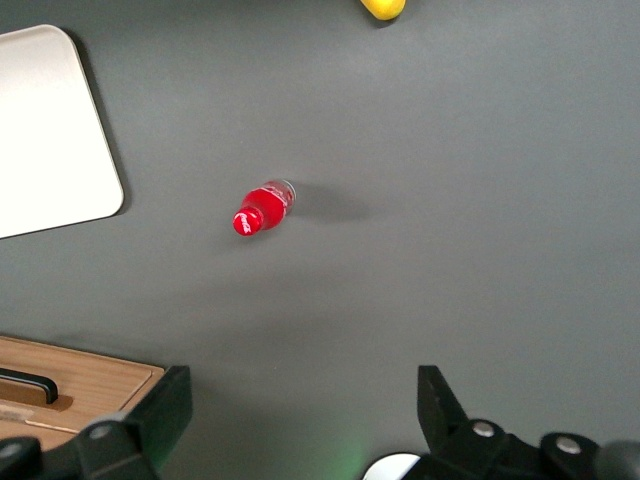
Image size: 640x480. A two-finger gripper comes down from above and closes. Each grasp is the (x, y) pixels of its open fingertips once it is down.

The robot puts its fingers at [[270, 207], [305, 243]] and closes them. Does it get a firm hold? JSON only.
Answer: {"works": false, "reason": "finger_hits_object"}

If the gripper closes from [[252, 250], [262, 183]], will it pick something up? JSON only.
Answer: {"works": true}

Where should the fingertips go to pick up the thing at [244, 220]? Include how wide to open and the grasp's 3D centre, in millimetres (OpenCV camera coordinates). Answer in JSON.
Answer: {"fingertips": [[241, 195], [274, 233]], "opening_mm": 54, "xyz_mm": [-73, -28, 420]}

